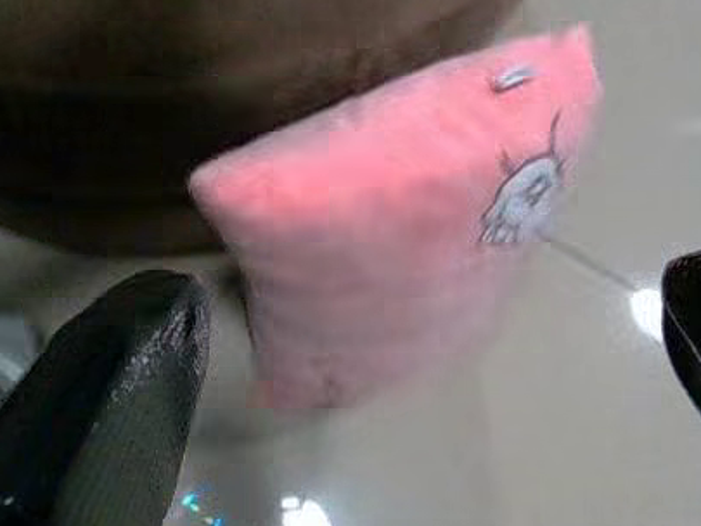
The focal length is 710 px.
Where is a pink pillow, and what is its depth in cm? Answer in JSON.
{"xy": [378, 218], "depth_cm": 42.9}
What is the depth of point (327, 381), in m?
0.595
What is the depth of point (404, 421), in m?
0.702
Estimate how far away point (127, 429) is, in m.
0.073
